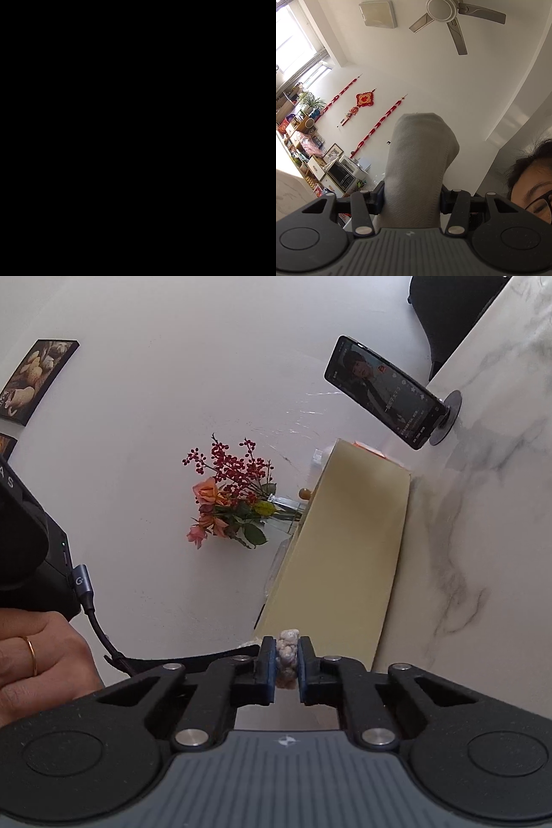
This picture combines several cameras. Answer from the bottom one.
1. I want to know how far the pale yellow box near (343, 549) is from the camera. Report lengths in centimeters.
33.6 cm.
2. how far away is the white marble table near (516, 530) from the camera in this shot
Report lengths in centimeters.
15.9 cm.
3. Please tell me the depth of the surface at (212, 572) as seen from the camera. Report lengths in centimeters.
83.0 cm.
4. what depth is the surface at (218, 345) at
Report lengths in centimeters.
90.8 cm.
5. Quick check: how far is the white marble table near (516, 530) from the pale yellow box near (343, 549)? Report lengths in centimeters.
19.5 cm.
